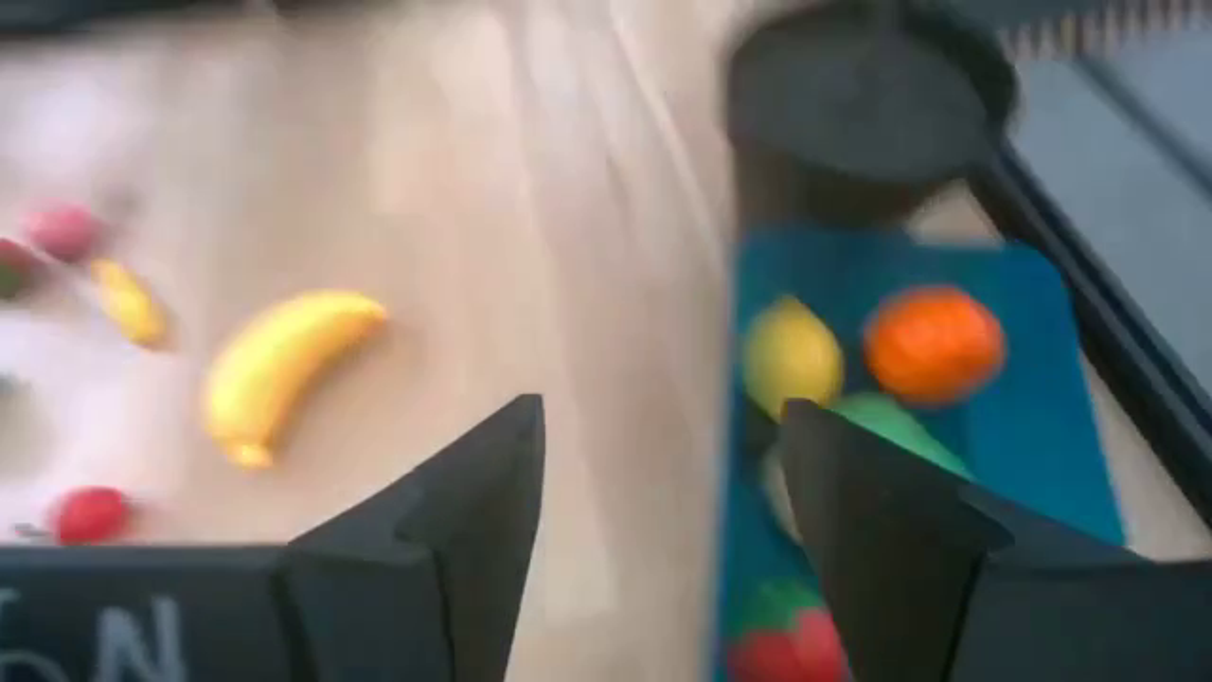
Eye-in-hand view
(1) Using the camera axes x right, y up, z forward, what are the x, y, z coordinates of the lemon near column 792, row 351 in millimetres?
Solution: (79, -6, 256)
